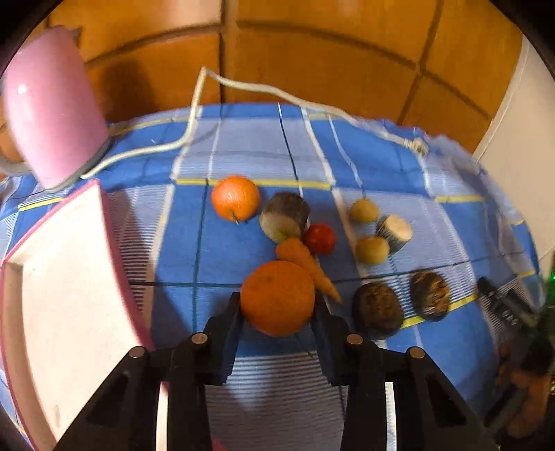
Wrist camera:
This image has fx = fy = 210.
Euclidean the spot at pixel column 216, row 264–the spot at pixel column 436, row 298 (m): 0.181
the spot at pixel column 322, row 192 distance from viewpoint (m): 0.214
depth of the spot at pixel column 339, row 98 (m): 0.333
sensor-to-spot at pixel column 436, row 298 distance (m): 0.135
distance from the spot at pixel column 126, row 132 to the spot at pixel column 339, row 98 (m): 0.388
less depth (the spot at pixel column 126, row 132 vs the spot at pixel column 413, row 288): spot at pixel column 413, row 288
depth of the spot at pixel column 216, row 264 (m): 0.155
